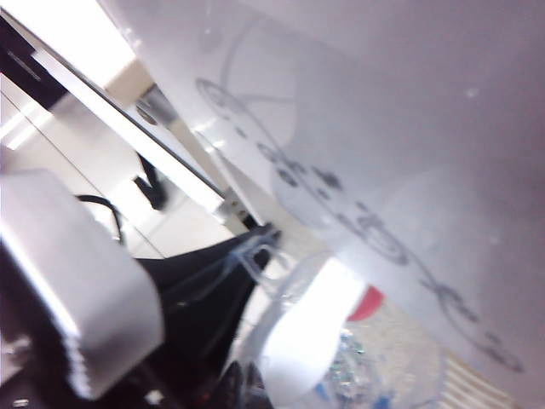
sensor-to-spot at (242, 361) distance = 8.9cm
the spot at (242, 361) / the spot at (318, 344) distance = 2.8cm
the spot at (318, 344) depth = 10.9cm
depth of the spot at (6, 137) = 140.9cm
the spot at (187, 215) z distance from camera = 112.2cm
the spot at (185, 181) camera depth = 43.9cm
which farther the spot at (217, 316) vs the spot at (478, 365) = the spot at (217, 316)
